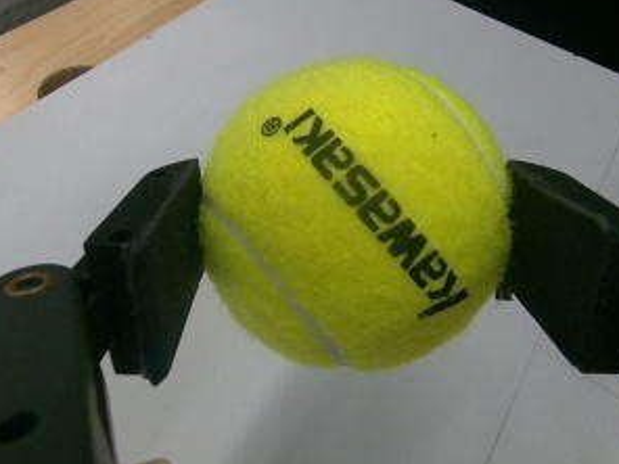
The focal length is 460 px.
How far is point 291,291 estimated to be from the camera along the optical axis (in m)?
0.094

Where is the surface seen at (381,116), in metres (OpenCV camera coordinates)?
(0.014, -0.023, 0.089)

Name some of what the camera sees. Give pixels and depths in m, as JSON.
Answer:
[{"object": "fuzzy yellow tennis ball", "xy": [358, 212], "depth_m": 0.088}]

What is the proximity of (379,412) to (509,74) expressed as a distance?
0.265m

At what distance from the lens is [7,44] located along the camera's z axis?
1.075 ft

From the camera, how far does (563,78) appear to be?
0.330 m

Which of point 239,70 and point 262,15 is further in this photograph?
point 262,15

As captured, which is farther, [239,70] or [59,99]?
[239,70]

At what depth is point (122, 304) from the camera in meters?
0.078

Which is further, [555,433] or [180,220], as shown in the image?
[555,433]

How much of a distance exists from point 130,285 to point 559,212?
80 millimetres

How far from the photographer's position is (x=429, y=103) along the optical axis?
0.302ft

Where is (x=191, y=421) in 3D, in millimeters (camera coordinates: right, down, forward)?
(-46, 74, 179)

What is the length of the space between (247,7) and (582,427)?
0.341m

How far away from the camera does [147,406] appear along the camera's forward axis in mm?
180

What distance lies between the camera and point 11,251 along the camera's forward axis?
0.213m

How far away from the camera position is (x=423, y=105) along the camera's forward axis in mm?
91

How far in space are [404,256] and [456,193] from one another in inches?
0.65
